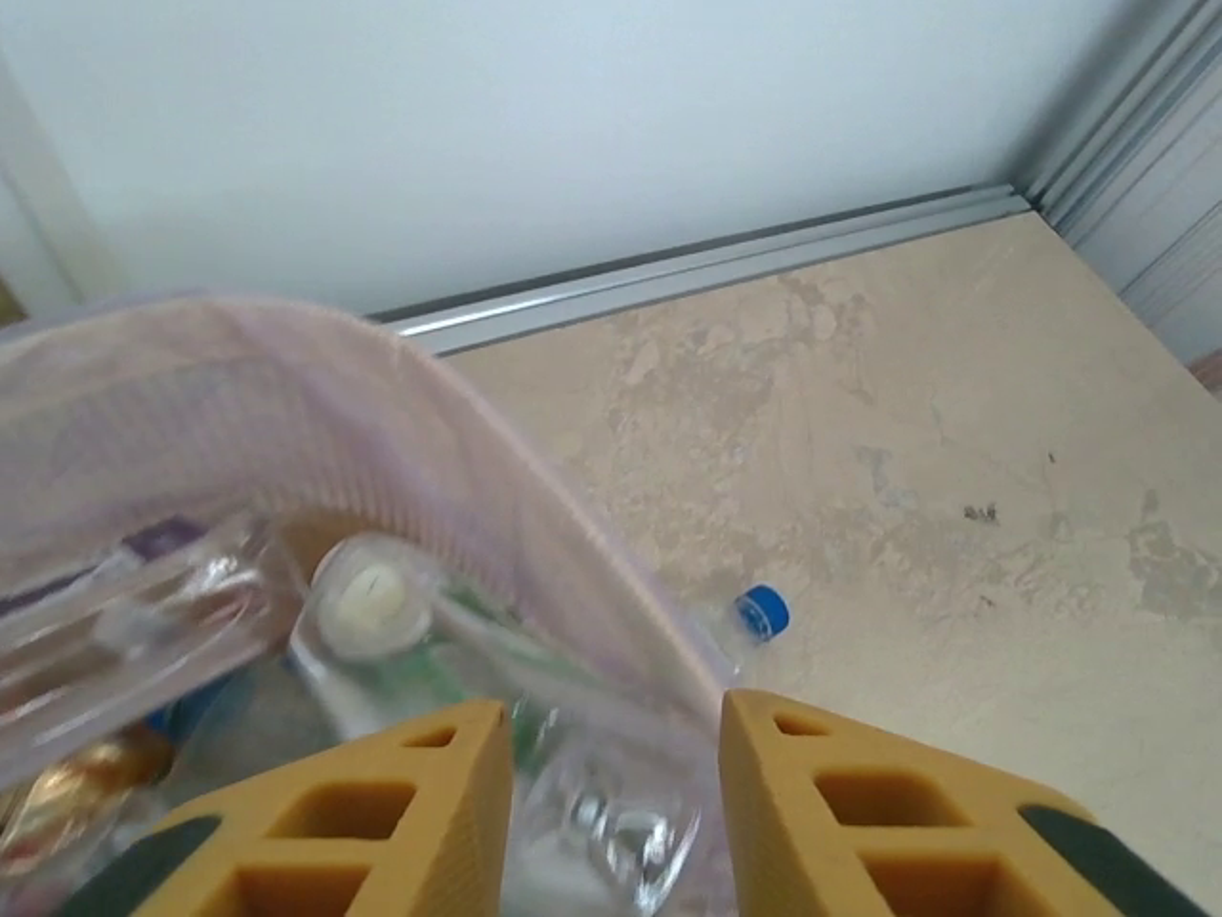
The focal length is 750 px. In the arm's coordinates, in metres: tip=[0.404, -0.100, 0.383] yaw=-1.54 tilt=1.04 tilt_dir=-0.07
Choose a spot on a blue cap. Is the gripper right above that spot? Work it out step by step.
Blue cap: at (762, 612)
Where the gripper would land: (490, 887)
Error right in the picture ≈ 0.154 m
Error up in the picture ≈ 0.149 m
Picture right, in the arm's axes = (cos(yaw), sin(yaw)) = (cos(-1.54), sin(-1.54)) = (0.031, -1.000)
Picture up, in the arm's axes = (-sin(yaw), cos(yaw)) = (1.000, 0.031)
Move = error right × picture right + error up × picture up = 0.154 × (0.031, -1.000) + 0.149 × (1.000, 0.031) = (0.154, -0.149) m
Goal = tip + move = (0.404, -0.100) + (0.154, -0.149) = (0.558, -0.249) m
Length of the move = √(0.154² + (-0.149)²) = 0.214 m
Lined up (within 0.02 m)? 0.214 ≥ 0.02, so no
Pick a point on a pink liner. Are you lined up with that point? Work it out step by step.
Pink liner: at (289, 365)
Where the gripper would land: (490, 887)
Error right in the picture ≈ -0.080 m
Error up in the picture ≈ 0.117 m
Picture right, in the arm's axes = (cos(yaw), sin(yaw)) = (cos(-1.54), sin(-1.54)) = (0.031, -1.000)
Picture up, in the arm's axes = (-sin(yaw), cos(yaw)) = (1.000, 0.031)
Move = error right × picture right + error up × picture up = -0.080 × (0.031, -1.000) + 0.117 × (1.000, 0.031) = (0.115, 0.084) m
Goal = tip + move = (0.404, -0.100) + (0.115, 0.084) = (0.519, -0.016) m
Length of the move = √(0.115² + 0.084²) = 0.142 m
Lined up (within 0.02 m)? 0.142 ≥ 0.02, so no
